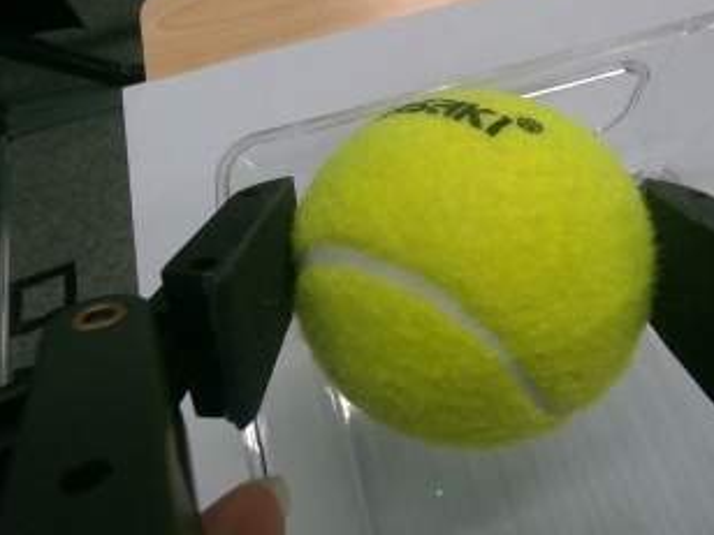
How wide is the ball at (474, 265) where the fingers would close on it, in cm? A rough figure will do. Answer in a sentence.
In reality, the ball at (474, 265) is 7 cm wide.

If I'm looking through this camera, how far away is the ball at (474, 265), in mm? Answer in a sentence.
Measured from the camera, the ball at (474, 265) is 76 mm away.

